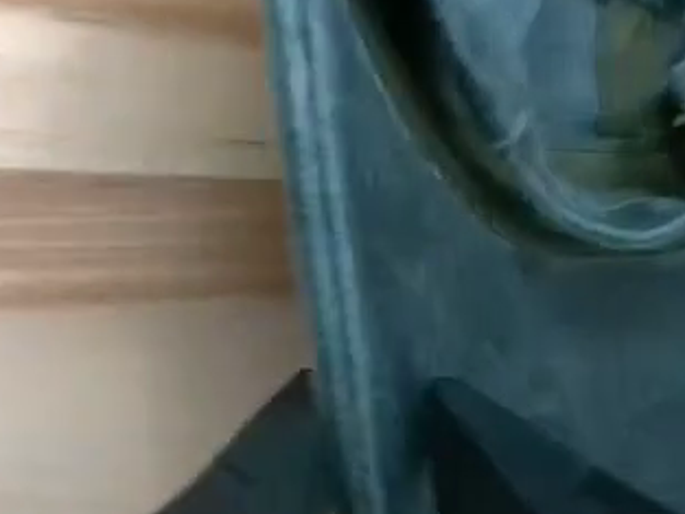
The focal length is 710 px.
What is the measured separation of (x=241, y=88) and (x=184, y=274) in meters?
0.04

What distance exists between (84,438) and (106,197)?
0.04m

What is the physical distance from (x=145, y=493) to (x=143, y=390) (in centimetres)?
1.7

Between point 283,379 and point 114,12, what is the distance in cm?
7.0

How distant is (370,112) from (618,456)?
80 millimetres

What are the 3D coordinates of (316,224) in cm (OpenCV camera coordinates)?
(-0.3, -0.4, 9.0)

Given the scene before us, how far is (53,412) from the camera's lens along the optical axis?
0.11m

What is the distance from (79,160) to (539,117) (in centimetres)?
7.9

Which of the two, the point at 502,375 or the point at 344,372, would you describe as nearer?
the point at 344,372

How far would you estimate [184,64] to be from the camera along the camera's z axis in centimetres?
12.5

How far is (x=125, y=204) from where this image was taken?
11.8 centimetres

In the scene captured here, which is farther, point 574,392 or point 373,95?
point 574,392

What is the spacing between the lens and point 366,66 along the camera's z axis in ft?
0.33

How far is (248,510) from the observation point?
0.06 m

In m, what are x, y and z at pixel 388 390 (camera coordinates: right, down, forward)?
(0.006, 0.018, 0.095)

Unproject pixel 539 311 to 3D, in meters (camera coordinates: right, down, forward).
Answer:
(0.035, 0.010, 0.126)

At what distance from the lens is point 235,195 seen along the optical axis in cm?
12.5

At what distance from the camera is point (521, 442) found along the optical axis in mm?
81

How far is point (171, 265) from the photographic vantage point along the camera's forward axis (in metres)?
0.12

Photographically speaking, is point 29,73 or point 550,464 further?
point 29,73

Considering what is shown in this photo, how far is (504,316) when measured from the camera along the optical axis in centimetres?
12.2

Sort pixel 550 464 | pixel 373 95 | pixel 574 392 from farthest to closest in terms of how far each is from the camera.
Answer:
1. pixel 574 392
2. pixel 373 95
3. pixel 550 464

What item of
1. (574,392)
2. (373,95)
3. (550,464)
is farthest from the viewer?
(574,392)
